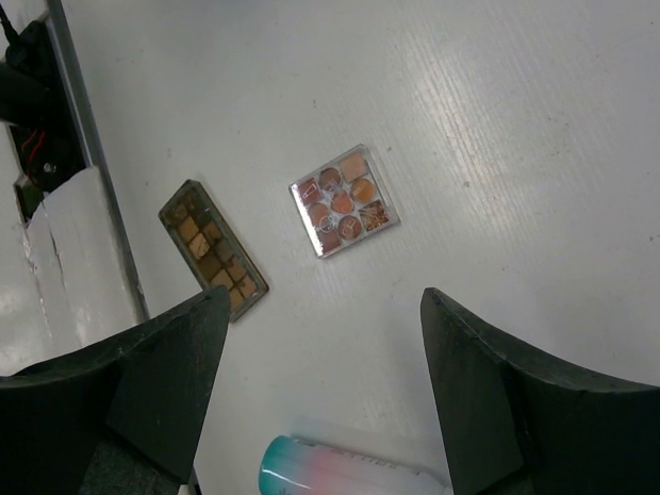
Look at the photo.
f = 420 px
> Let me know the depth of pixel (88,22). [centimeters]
46.8 centimeters
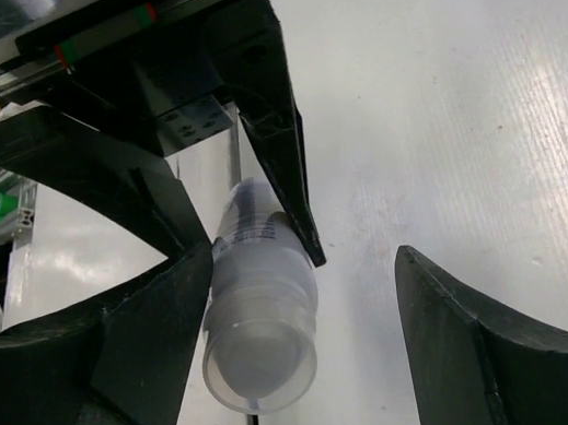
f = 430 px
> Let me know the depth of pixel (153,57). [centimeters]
13.1 centimeters
